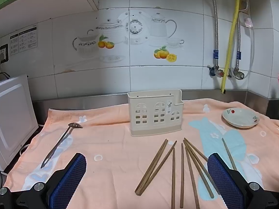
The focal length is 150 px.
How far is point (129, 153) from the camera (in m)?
0.423
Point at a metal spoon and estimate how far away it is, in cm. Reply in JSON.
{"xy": [60, 142], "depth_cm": 43.9}
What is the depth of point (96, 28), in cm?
49.8
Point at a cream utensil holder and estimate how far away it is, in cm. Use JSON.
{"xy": [155, 113], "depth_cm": 49.6}
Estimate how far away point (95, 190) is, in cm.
29.2
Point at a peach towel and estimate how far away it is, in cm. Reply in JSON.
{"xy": [109, 149], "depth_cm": 43.6}
